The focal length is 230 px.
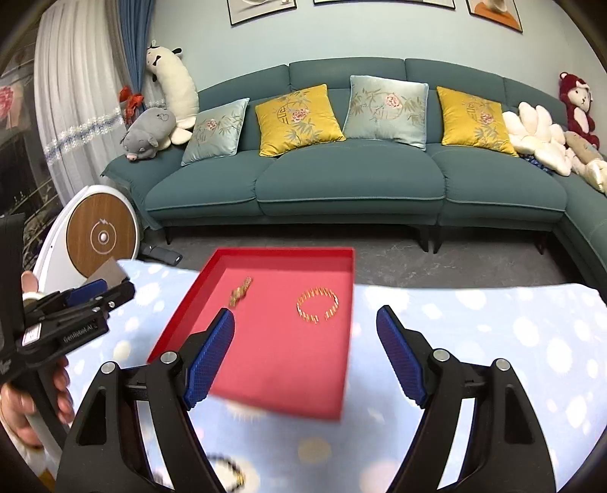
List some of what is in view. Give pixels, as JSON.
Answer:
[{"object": "gold bracelet", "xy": [318, 305]}]

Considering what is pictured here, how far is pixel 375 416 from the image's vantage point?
18.6cm

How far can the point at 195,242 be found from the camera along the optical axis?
4.061 feet

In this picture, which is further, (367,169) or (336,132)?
(336,132)

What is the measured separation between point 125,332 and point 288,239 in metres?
0.878

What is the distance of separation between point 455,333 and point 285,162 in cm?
86.4

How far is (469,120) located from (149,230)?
81.09 inches

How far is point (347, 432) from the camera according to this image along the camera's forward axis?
17.7 centimetres

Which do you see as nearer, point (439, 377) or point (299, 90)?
point (439, 377)

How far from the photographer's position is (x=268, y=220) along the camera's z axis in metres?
0.940

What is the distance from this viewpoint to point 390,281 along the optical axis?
828 mm

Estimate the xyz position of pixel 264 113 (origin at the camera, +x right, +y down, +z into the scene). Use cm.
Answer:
(-20.3, -69.7, 108.2)

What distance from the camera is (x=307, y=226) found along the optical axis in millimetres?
1192

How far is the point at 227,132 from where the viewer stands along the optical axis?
110.7 centimetres

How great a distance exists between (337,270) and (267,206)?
565 millimetres

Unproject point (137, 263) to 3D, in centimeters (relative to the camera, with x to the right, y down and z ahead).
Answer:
(-41.7, 4.5, 48.0)

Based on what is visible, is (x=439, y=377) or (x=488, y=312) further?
(x=488, y=312)

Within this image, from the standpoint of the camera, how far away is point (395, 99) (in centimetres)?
87.4
